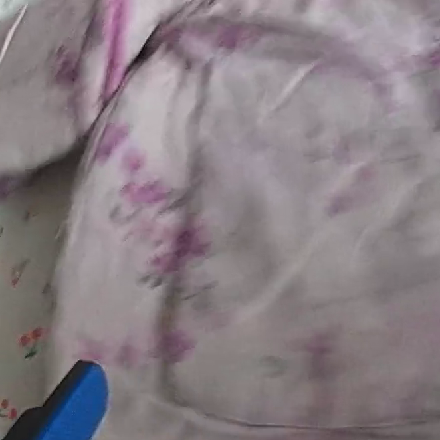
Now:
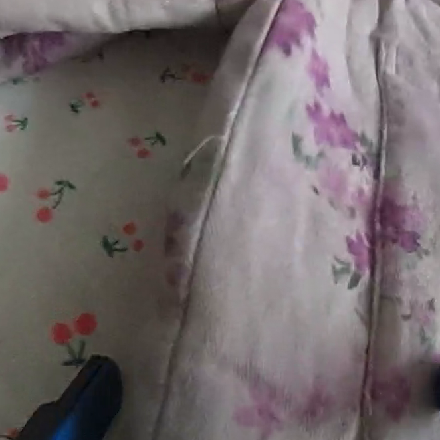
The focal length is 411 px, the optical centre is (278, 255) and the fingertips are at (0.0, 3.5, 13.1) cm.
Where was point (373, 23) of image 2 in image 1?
[196, 100]
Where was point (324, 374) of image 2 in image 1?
[131, 336]
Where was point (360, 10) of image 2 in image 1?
[182, 97]
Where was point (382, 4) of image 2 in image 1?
[205, 82]
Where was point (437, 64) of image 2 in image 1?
[247, 113]
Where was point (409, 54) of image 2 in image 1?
[219, 115]
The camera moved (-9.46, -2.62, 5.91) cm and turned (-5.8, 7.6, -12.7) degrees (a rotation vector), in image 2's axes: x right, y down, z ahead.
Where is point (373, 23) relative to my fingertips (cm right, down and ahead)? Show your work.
Match in image 1: (196, 100)
Lens distortion: too large to triangulate
Depth by eye ≈ 13.8 cm
Right of the camera ≈ 3.7 cm
Down from the camera ≈ -9.0 cm
Offset = (right, down, depth) - fingertips = (3.7, -9.0, 13.8) - (0.0, 3.5, 13.1) = (3.7, -12.5, 0.7) cm
Between the fingers? no
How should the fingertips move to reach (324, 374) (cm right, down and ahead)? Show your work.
Match in image 1: (131, 336)
Lens distortion: large, but it mostly cancels out here
Without the rotation = (131, 336) rotated by (5.8, -7.6, 12.7) degrees = (58, 255)
Shift in x = 58 - 324 = -266 px
Pixels from centre = 58 - 278 = -220 px
Depth = (focal length * move right - pixels from centre * move ahead) / shift = (411 * (-9.46) - (-220) * 5.91) / (-266) = (-3888.06 - (-1300.2)) / (-266) = -2587.86 / (-266) = 9.7 cm
Right of the camera = (x - centre x) * depth / focal length = (324 - 278) * 9.7 / 411 = 1.1 cm
Down from the camera = (y - centre y) * depth / focal length = (374 - 255) * 9.7 / 411 = 2.8 cm
Offset = (right, down, depth) - fingertips = (1.1, 2.8, 9.7) - (0.0, 3.5, 13.1) = (1.1, -0.7, -3.4) cm
Between the fingers? maybe
